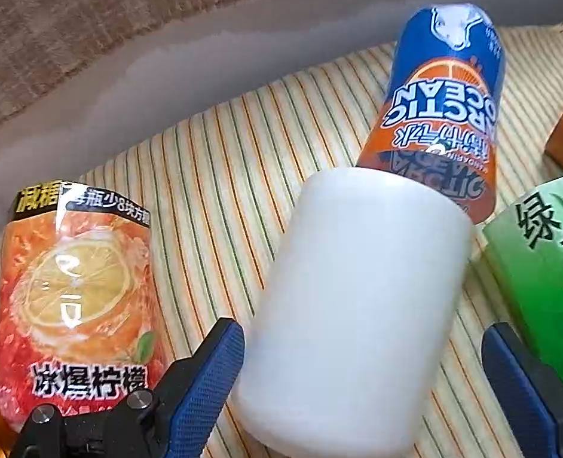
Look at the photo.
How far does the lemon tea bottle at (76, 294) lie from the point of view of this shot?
I'd estimate 12 centimetres.
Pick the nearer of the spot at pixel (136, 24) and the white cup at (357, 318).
The white cup at (357, 318) is closer to the camera.
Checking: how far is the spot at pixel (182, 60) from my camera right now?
The spot at pixel (182, 60) sits about 21 centimetres away.
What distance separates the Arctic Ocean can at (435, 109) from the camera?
Estimated at 14 centimetres.
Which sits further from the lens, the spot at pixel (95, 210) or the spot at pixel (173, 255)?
Farther: the spot at pixel (173, 255)
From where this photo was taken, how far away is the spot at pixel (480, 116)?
That's 14 centimetres.
